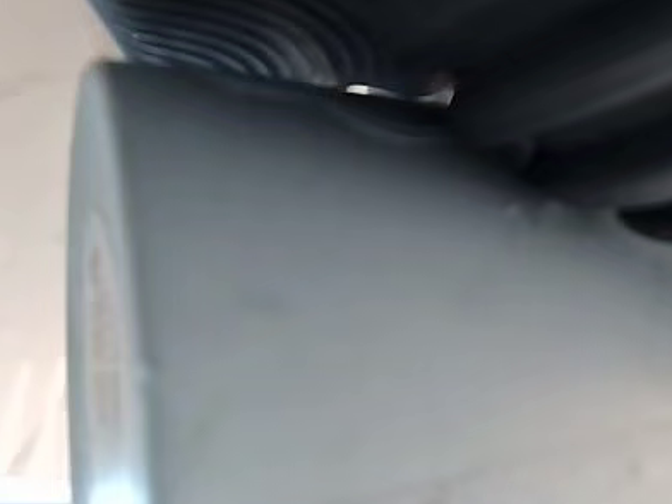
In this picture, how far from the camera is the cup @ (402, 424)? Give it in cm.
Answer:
5.8 centimeters
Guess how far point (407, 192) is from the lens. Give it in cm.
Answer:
6.5 centimeters
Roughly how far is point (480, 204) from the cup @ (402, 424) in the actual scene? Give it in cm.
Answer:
2.9 centimeters
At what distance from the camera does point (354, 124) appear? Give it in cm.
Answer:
6.7 centimeters
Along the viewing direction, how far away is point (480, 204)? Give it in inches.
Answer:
2.6 inches
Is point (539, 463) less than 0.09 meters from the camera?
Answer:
yes
